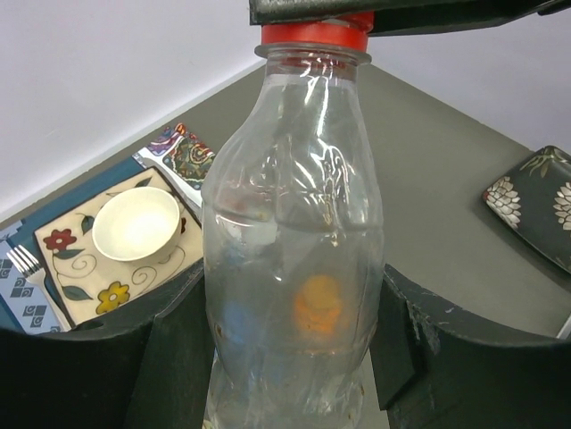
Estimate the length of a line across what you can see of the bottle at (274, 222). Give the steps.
True span ≈ 4.9 cm
Opposite edges: (202, 224), (382, 220)
Span in the image = √((382 − 202)² + (224 − 220)²) = 180 px
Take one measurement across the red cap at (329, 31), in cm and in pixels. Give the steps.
True span ≈ 2.8 cm
Opposite edges: (261, 31), (369, 31)
Span in the image = 369 − 261 = 108 px
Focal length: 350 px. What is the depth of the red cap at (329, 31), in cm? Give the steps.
Distance = focal length × true span / span in the image = 350 × 2.8 / 108 = 9.1 cm
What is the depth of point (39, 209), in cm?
57.5
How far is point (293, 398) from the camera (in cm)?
9.5
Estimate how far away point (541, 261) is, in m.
0.501
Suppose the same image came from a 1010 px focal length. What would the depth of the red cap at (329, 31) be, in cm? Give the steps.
Distance = focal length × true span / span in the image = 1010 × 2.8 / 108 = 26.2 cm
